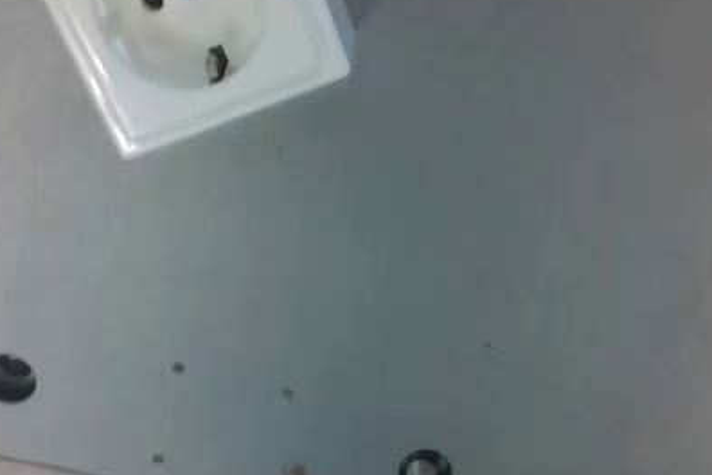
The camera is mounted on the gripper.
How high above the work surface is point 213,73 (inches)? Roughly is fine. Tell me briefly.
It's 2 inches up.
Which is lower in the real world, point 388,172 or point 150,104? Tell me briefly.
Point 388,172 is lower.
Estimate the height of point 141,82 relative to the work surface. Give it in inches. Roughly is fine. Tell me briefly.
Its height is 2 inches.
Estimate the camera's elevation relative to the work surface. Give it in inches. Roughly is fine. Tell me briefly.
The camera is at 12 inches.
